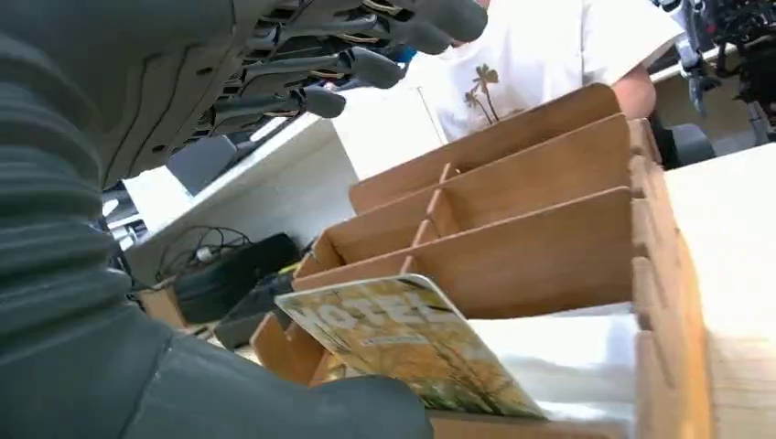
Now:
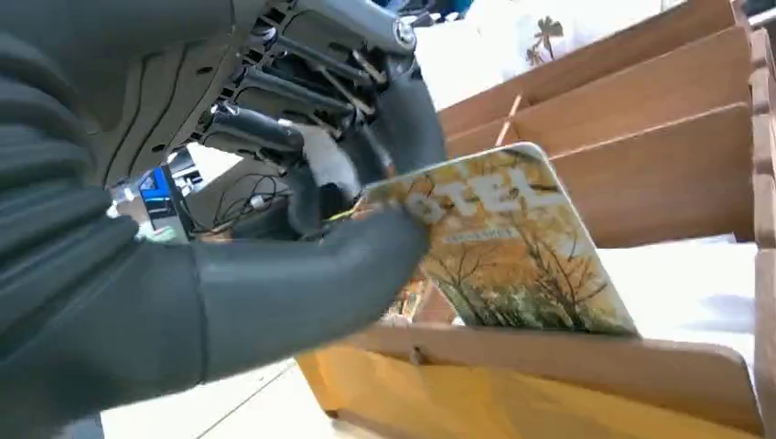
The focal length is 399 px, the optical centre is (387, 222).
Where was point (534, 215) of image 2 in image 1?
[436, 328]
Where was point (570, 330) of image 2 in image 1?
[489, 414]
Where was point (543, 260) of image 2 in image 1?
[452, 361]
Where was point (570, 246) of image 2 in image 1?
[473, 352]
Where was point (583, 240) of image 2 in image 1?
[483, 349]
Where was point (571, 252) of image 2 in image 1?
[475, 357]
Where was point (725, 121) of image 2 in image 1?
[611, 201]
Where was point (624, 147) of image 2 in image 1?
[534, 224]
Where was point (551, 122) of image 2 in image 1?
[475, 191]
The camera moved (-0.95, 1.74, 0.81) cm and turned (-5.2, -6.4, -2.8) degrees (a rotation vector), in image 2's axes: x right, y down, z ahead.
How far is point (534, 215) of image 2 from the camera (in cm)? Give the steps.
In image 1: (436, 328)
Lens distortion: small
Without the rotation = (436, 328) rotated by (5.2, 6.4, 2.8) degrees = (476, 295)
Parallax in y = 295 - 215 = 80 px
Pixels from centre = 295 - 222 = 73 px
Depth = (focal length * move down - pixels from centre * move ahead) / parallax = (399 * 1.74 - 73 * 0.81) / 80 = (694.26 - 59.13) / 80 = 635.13 / 80 = 7.9 cm
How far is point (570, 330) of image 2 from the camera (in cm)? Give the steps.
In image 1: (489, 414)
Lens distortion: small
Without the rotation = (489, 414) rotated by (5.2, 6.4, 2.8) degrees = (524, 382)
Parallax in y = 382 - 330 = 52 px
Pixels from centre = 382 - 222 = 160 px
Depth = (focal length * move down - pixels from centre * move ahead) / parallax = (399 * 1.74 - 160 * 0.81) / 52 = (694.26 - 129.6) / 52 = 564.66 / 52 = 10.9 cm
